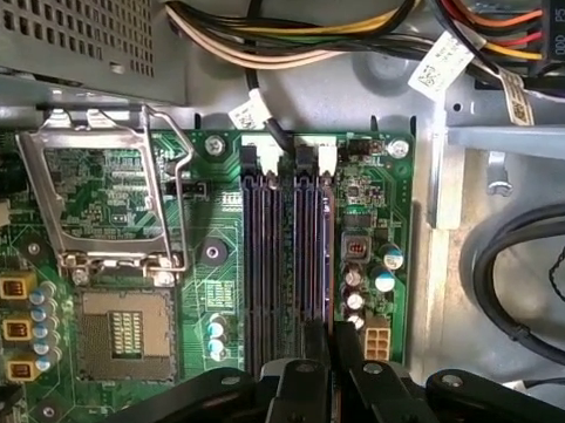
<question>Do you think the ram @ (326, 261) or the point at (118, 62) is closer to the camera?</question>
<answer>the point at (118, 62)</answer>
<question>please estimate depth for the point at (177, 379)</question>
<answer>approximately 203 millimeters</answer>
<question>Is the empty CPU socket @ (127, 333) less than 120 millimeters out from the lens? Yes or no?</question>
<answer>no</answer>
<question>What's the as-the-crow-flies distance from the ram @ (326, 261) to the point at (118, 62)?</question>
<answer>approximately 103 millimeters</answer>
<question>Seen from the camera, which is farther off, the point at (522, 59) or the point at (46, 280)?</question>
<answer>the point at (46, 280)</answer>
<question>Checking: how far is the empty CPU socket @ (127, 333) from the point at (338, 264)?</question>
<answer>approximately 95 millimeters</answer>
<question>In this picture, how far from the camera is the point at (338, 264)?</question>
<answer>approximately 185 millimeters</answer>
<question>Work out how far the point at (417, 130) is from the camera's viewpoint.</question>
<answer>approximately 189 millimeters</answer>
